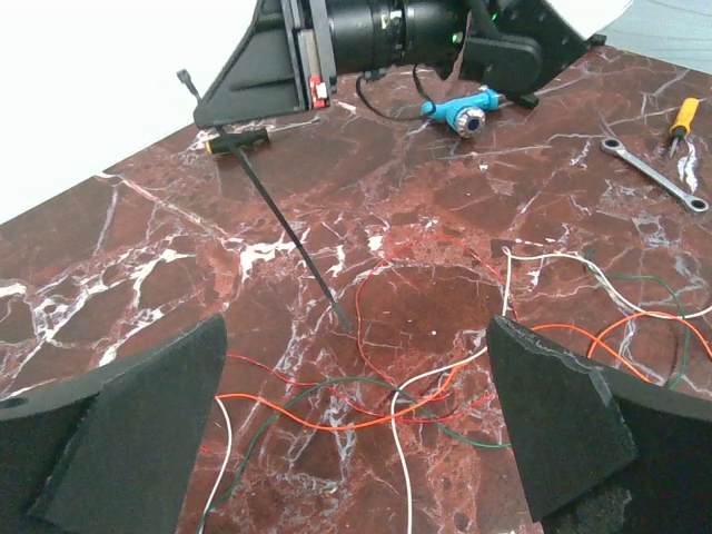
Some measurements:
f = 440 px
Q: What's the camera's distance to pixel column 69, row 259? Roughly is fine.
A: ~0.49 m
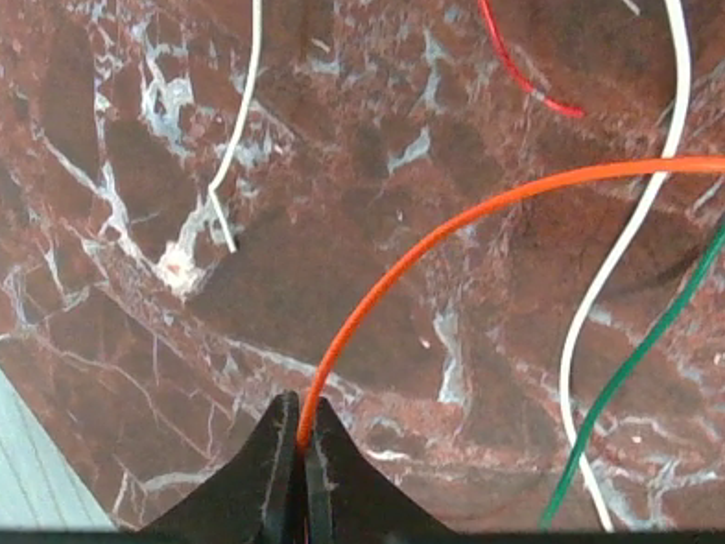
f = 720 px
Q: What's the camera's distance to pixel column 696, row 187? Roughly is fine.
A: ~0.14 m
